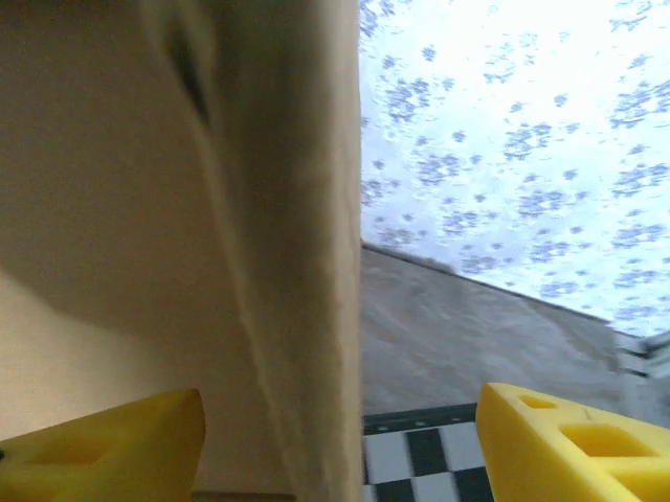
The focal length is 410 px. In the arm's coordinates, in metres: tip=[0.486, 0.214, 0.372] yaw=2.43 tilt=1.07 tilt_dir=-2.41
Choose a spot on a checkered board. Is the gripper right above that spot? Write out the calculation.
Checkered board: pixel (422, 455)
Spot straight below the gripper: below the picture
Error right in the picture ≈ 0.149 m
Error up in the picture ≈ 0.036 m
Picture right, in the arm's axes = (cos(yaw), sin(yaw)) = (cos(2.43), sin(2.43)) = (-0.757, 0.653)
Picture up, in the arm's axes = (-sin(yaw), cos(yaw)) = (-0.653, -0.757)
Move = error right · picture right + error up · picture up = 0.149 · (-0.757, 0.653) + 0.036 · (-0.653, -0.757) = (-0.136, 0.070) m
Goal = tip + move = (0.486, 0.214) + (-0.136, 0.070) = (0.350, 0.284) m
Distance to move = √((-0.136)² + 0.070²) = 0.153 m
Lined up (within 0.02 m)? 0.153 ≥ 0.02, so no
